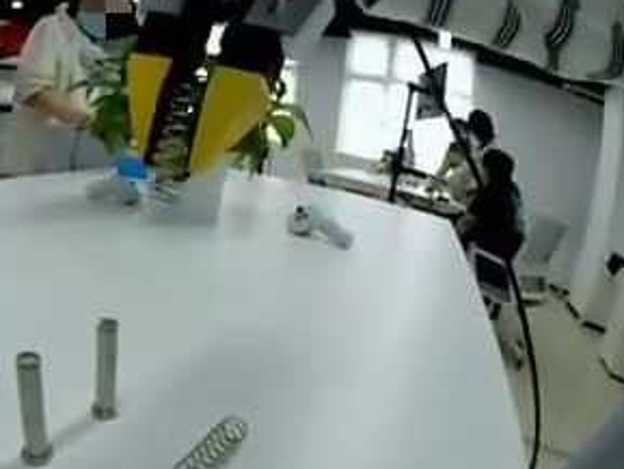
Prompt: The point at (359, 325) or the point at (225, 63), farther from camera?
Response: The point at (359, 325).

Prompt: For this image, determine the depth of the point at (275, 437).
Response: Approximately 24.3 cm.

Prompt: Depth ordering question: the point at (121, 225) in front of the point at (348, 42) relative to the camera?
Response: Yep.

